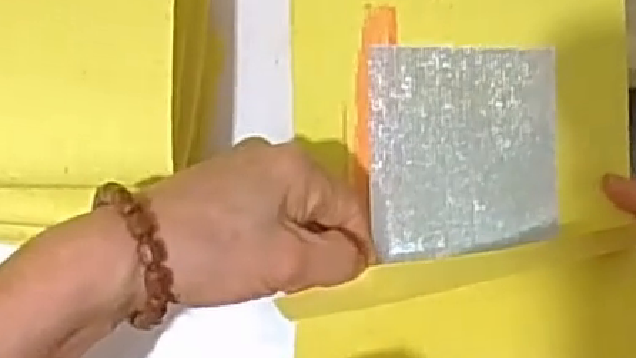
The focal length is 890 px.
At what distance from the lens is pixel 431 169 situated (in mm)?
424

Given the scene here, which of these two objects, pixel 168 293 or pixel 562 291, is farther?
pixel 562 291

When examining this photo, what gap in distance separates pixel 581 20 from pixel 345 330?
185mm

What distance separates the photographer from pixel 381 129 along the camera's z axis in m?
0.43

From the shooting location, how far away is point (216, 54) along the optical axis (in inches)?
17.37

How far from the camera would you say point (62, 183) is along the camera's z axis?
0.38 metres

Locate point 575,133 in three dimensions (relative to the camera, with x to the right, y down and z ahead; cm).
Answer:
(12.3, -2.2, 41.8)

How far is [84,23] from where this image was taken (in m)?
0.38

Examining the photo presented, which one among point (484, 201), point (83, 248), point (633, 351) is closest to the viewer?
point (83, 248)

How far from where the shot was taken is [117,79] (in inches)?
14.79

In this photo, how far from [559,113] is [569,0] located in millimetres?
55

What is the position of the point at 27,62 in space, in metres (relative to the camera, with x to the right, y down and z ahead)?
(-0.115, -0.046, 0.383)

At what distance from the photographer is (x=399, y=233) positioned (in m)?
0.42

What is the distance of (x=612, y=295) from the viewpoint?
14.95 inches

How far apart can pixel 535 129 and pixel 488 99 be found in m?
0.03

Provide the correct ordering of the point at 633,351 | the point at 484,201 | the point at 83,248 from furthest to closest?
the point at 484,201, the point at 633,351, the point at 83,248

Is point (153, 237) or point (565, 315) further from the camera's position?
point (565, 315)

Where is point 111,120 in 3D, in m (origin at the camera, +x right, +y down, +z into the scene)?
(-0.081, -0.023, 0.375)

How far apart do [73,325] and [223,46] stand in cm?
18.5

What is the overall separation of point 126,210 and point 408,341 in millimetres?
148

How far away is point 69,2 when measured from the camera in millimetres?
381

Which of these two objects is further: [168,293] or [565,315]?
[565,315]
